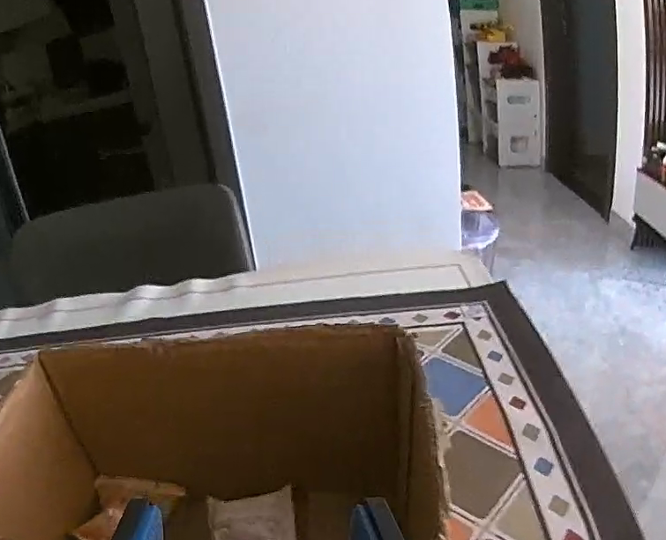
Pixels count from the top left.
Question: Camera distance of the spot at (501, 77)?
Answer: 3.34 metres

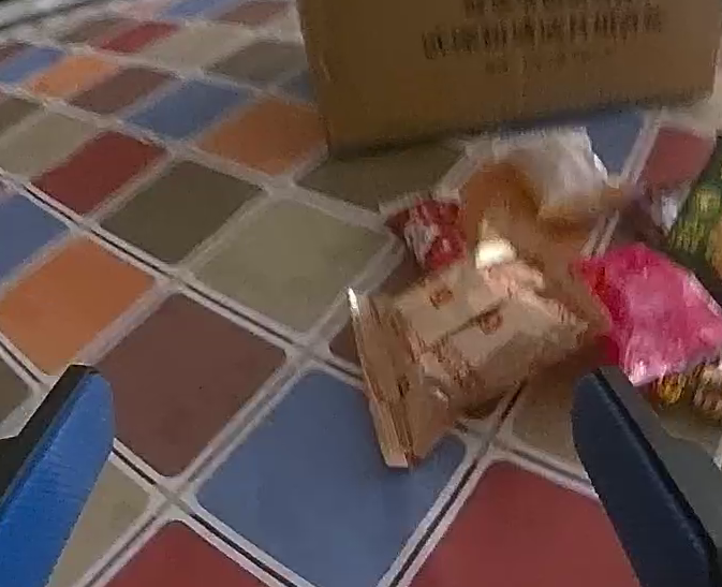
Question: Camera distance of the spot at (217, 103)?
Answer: 0.40 metres

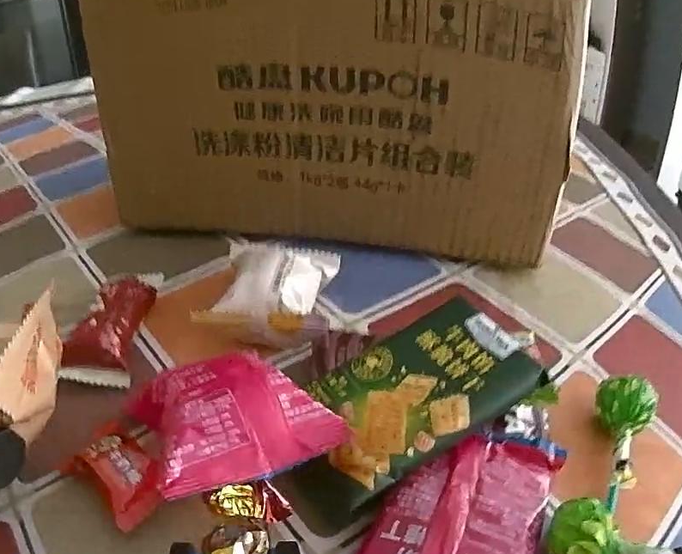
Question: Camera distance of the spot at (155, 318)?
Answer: 0.22 metres

